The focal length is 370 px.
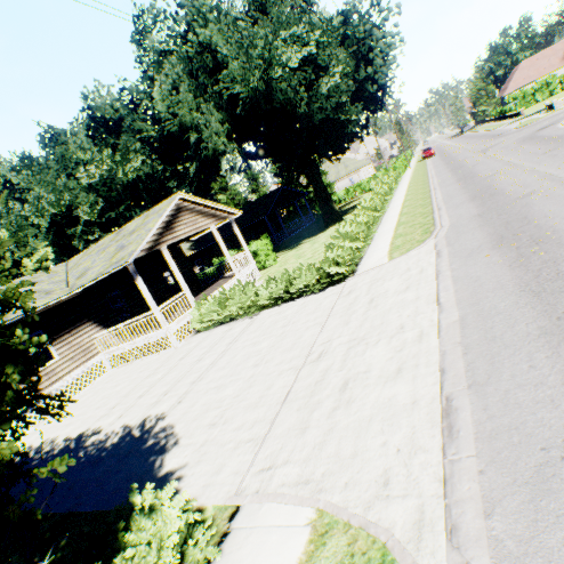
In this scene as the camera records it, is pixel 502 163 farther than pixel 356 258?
Yes

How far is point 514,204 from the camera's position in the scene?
44.3ft

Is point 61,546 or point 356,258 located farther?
point 356,258

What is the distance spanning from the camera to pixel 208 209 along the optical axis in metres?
22.6

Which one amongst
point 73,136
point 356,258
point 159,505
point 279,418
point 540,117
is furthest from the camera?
point 73,136

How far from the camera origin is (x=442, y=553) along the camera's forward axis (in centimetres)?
355

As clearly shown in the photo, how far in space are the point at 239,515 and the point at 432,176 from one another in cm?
3511

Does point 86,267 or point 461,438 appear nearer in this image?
point 461,438

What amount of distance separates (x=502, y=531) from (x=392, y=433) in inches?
75.8

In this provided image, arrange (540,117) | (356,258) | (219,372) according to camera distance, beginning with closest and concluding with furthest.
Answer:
(219,372) → (356,258) → (540,117)

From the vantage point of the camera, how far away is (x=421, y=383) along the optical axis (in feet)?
20.2

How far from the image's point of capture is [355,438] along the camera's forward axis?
18.2 feet

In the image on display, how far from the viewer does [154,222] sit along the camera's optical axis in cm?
1766

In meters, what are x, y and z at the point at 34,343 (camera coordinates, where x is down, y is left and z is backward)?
(0.56, 2.26, -3.26)

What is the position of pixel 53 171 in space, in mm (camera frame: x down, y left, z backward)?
(-14178, 29620, -46582)

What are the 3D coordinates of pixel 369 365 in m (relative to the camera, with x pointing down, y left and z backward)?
(1.70, -1.74, -7.37)

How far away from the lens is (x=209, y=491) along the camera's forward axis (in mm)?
6034

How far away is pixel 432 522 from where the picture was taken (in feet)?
12.7

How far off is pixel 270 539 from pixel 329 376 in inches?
146

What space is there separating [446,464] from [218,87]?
1095 inches

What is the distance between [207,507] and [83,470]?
5214 millimetres

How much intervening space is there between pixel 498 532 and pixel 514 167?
842 inches

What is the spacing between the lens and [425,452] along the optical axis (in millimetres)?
4772
